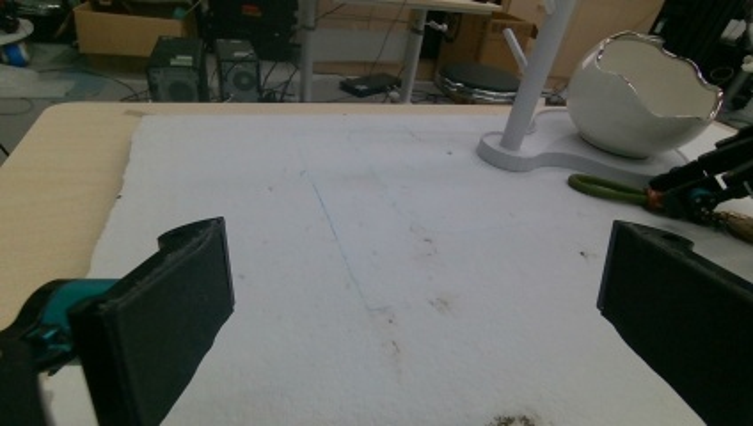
The camera sees the white egg-shaped bowl @ [634, 109] at a depth of 35.5cm.
The physical width of the white egg-shaped bowl @ [634, 109] comes out to 12.7cm.
